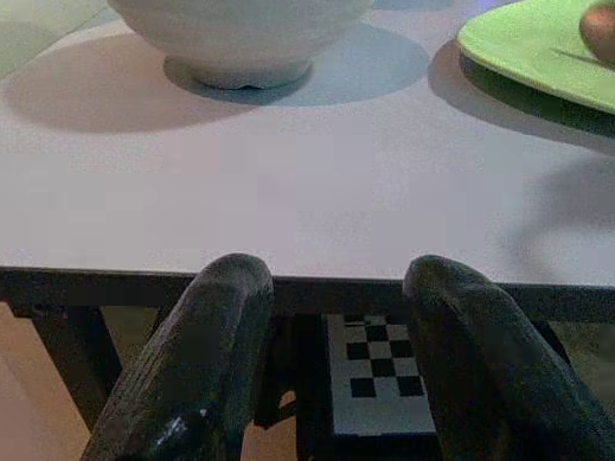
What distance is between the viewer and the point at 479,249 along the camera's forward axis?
0.172 m

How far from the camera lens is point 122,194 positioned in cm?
19.6

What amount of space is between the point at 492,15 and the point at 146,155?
271 millimetres

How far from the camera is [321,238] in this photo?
0.177 meters

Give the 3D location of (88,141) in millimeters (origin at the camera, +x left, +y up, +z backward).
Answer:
(107, 43, -231)

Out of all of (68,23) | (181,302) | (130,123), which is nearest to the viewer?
(181,302)

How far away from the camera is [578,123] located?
0.244 meters

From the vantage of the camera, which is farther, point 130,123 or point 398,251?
point 130,123

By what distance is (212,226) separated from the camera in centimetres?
18.1

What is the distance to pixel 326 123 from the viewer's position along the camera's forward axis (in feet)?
0.811

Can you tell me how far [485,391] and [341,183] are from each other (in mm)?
146

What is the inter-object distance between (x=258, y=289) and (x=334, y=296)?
0.080m

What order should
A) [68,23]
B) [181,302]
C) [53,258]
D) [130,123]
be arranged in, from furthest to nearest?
[68,23], [130,123], [53,258], [181,302]

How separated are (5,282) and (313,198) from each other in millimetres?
116

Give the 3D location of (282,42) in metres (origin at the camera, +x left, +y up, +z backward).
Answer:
(0.012, 0.092, -0.234)

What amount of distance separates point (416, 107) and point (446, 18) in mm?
169

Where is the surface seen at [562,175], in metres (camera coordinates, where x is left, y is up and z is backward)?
(-0.110, 0.024, -0.208)

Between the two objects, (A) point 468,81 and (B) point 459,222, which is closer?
(B) point 459,222

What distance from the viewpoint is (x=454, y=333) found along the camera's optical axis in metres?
0.075

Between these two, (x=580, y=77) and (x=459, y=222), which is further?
(x=580, y=77)

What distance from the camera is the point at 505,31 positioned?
332 mm

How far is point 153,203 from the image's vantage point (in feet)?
0.630

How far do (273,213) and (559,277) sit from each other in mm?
104
